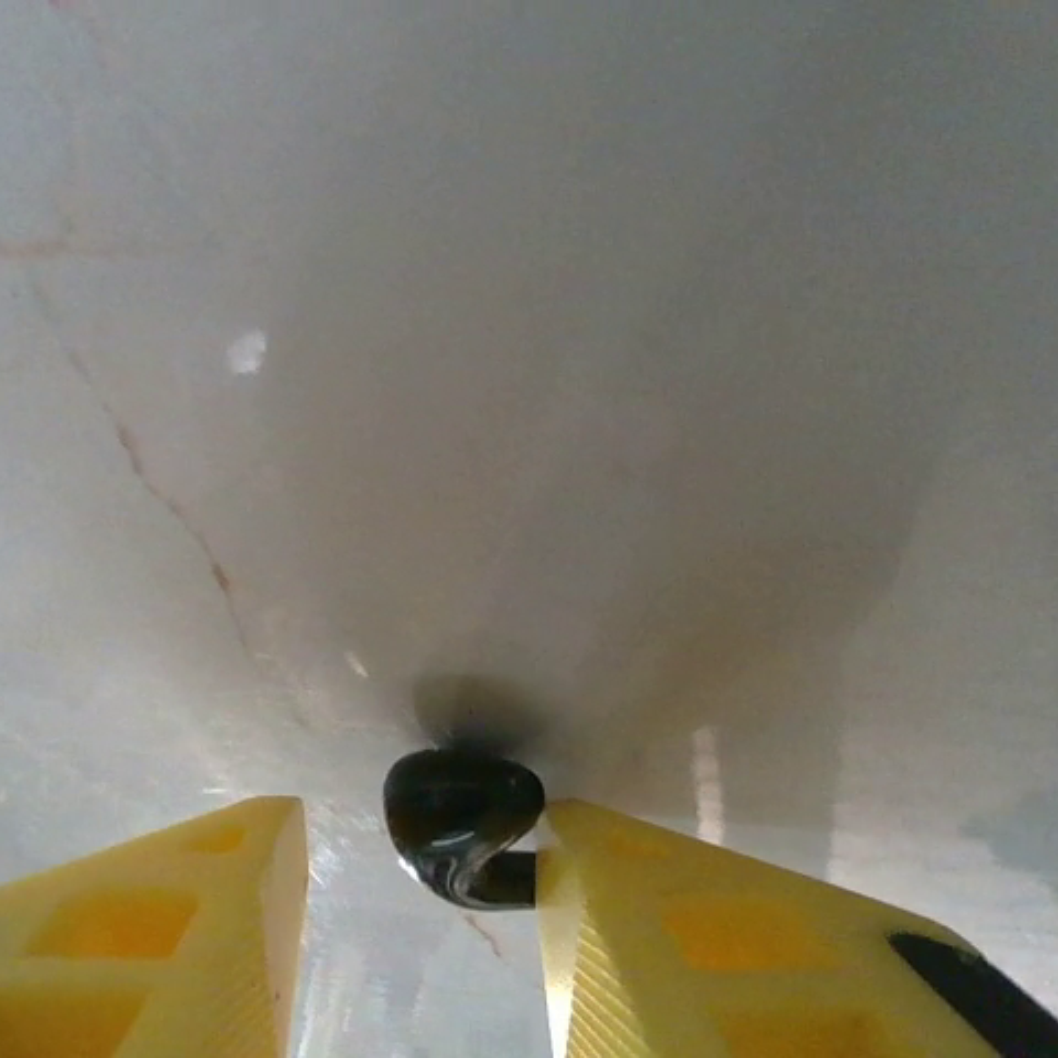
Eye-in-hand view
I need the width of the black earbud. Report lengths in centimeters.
about 1.5cm
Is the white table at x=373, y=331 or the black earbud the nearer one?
the white table
